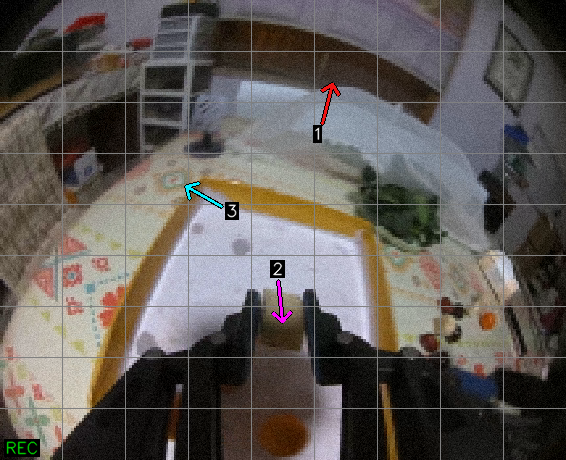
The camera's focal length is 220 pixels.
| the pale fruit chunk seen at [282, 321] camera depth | 11 centimetres |
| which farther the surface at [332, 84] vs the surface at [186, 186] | the surface at [332, 84] |
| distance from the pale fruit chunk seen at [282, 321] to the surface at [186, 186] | 27 centimetres |
